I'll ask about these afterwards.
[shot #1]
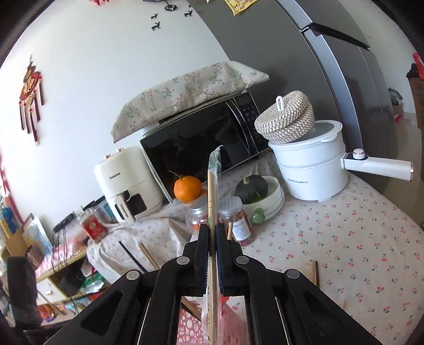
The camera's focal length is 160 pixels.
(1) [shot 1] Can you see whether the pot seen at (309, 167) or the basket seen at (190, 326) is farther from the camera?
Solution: It's the pot.
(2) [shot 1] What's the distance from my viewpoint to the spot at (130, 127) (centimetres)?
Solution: 43.4 centimeters from the camera.
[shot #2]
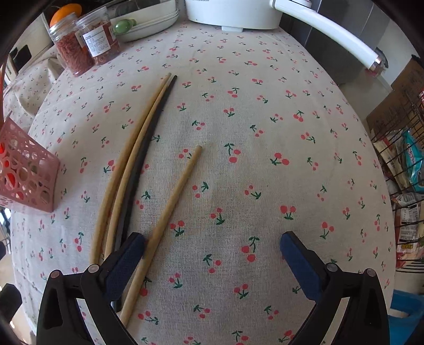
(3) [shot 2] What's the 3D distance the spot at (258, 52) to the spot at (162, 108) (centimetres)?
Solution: It comes to 18.6 centimeters.
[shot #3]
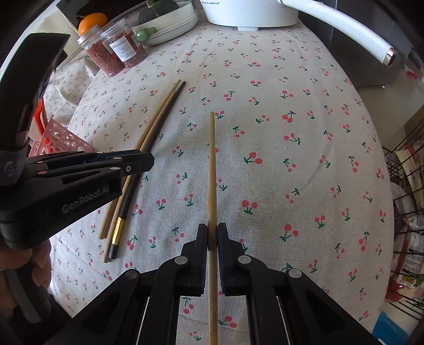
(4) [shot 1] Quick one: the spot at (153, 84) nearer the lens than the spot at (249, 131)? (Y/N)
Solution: N
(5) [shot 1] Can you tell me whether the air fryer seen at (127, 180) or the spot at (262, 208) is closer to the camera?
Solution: The spot at (262, 208) is closer.
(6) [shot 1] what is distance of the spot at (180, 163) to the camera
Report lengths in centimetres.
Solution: I'd estimate 55.1 centimeters.
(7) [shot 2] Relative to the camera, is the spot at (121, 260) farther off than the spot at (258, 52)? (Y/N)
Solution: N
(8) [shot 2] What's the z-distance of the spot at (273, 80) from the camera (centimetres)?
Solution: Maybe 16.4 centimeters.
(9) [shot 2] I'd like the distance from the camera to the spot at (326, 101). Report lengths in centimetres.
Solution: The camera is 15.9 centimeters from the spot at (326, 101).
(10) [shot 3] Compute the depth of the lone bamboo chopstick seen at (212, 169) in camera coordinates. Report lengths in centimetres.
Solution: 14.5 centimeters or so.
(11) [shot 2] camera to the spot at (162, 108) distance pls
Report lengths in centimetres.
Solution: 14.7 centimeters or so.
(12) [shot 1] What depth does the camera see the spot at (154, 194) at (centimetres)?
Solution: Maybe 64.2 centimeters.
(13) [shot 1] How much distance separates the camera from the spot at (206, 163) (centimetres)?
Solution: The spot at (206, 163) sits about 57.8 centimeters away.
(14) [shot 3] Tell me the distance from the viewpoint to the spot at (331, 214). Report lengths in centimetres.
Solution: I'd say 11.7 centimeters.
